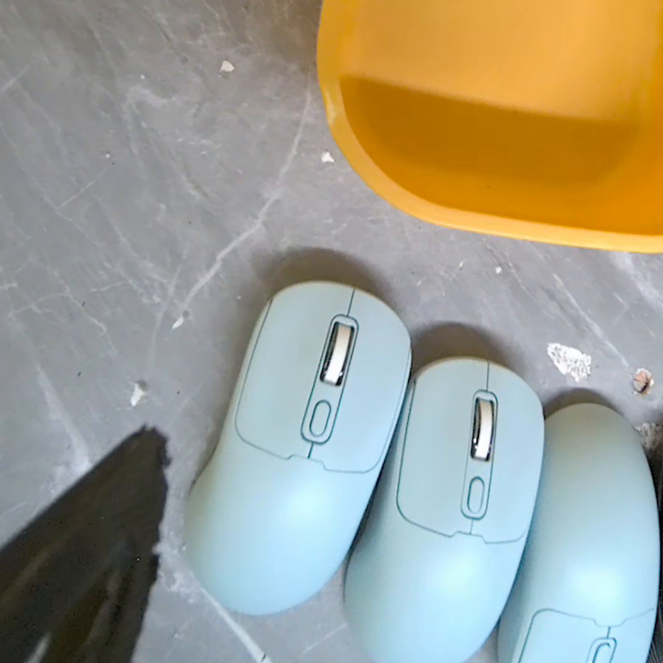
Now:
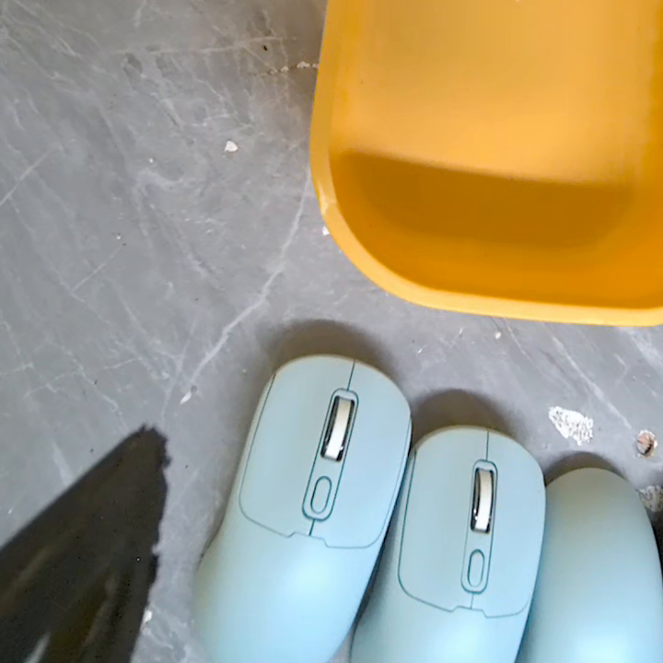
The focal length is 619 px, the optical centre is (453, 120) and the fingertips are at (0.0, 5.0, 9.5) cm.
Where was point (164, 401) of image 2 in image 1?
[155, 325]
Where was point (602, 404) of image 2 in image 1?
[600, 342]
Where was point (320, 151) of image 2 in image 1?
[329, 72]
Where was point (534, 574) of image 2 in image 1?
[532, 503]
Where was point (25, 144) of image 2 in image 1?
[7, 53]
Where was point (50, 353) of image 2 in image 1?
[34, 273]
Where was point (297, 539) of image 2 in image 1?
[295, 461]
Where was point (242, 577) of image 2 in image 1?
[237, 500]
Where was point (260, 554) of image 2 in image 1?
[256, 476]
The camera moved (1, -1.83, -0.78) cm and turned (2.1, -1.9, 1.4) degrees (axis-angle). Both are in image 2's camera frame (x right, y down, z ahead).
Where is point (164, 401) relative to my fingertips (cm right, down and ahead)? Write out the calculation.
Match in image 1: (155, 325)
Lens distortion: small, but non-square pixels can throw off triangulation
Depth ≈ 23.2 cm
Right of the camera ≈ -10.9 cm
Down from the camera ≈ 9.9 cm
From the fingertips = (right, down, depth) − fingertips = (-10.9, 9.9, 23.2) − (0.0, 5.0, 9.5) = (-10.9, 4.9, 13.7) cm
Between the fingers? no
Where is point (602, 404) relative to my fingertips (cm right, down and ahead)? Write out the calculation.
Match in image 1: (600, 342)
Lens distortion: small, but non-square pixels can throw off triangulation
Depth ≈ 27.2 cm
Right of the camera ≈ 6.6 cm
Down from the camera ≈ 11.7 cm
From the fingertips = (right, down, depth) − fingertips = (6.6, 11.7, 27.2) − (0.0, 5.0, 9.5) = (6.6, 6.7, 17.7) cm
Between the fingers? no
